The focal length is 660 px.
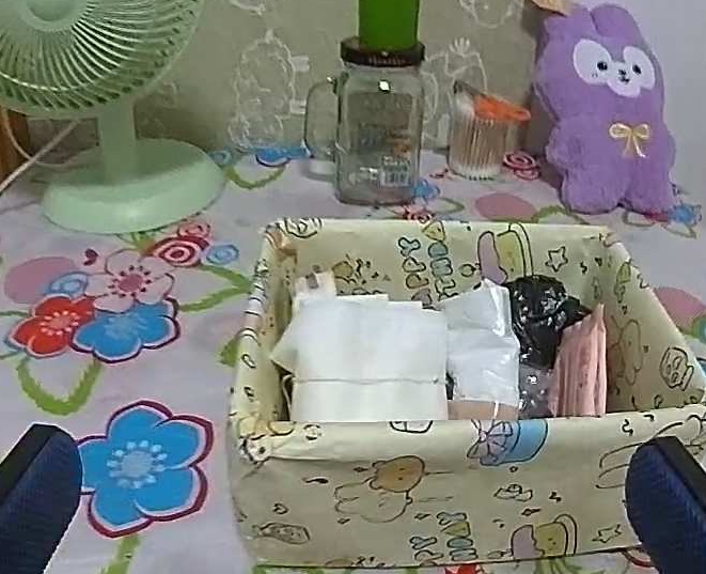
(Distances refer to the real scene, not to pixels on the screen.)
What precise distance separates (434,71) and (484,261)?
1.208ft

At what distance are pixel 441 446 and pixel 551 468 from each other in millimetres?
48

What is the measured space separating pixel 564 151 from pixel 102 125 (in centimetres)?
42.5

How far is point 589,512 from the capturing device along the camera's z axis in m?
0.256

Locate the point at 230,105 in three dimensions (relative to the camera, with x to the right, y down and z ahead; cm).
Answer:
(-13.0, -19.0, 66.6)

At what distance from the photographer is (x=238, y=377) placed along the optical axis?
0.246 metres

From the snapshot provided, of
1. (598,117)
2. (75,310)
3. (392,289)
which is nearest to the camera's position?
(392,289)

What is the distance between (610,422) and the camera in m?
0.229

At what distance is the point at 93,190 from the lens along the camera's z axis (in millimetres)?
547

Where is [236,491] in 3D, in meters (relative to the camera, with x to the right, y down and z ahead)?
(-0.045, 0.079, 0.244)

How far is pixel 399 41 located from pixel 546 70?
6.77 inches

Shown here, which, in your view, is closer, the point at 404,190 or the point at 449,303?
the point at 449,303

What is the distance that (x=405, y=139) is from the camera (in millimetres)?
553

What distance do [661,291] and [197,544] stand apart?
1.267 ft

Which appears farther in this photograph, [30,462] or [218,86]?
[218,86]

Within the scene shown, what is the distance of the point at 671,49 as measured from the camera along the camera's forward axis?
65.2 centimetres

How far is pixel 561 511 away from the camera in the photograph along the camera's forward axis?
0.254 meters

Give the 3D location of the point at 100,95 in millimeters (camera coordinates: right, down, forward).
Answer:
(-188, -140, 450)

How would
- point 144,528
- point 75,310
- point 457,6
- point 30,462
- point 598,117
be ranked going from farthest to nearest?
point 457,6 > point 598,117 > point 75,310 > point 144,528 > point 30,462

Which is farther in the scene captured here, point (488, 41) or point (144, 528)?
point (488, 41)

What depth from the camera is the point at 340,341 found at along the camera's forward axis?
10.77 inches

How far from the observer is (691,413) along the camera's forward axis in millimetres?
232

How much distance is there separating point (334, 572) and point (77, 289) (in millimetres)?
292
